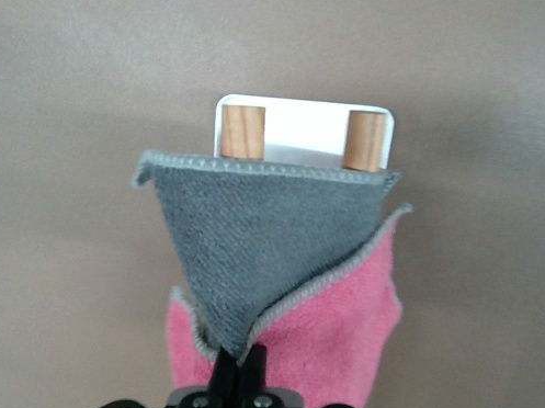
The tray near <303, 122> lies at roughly twenty-six centimetres from the camera.
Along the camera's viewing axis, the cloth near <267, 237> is fifteen centimetres out.
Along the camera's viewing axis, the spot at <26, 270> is thirty-one centimetres out.
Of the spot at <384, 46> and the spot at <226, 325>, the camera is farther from the spot at <384, 46>.
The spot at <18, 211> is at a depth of thirty centimetres.
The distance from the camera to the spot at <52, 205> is thirty centimetres.
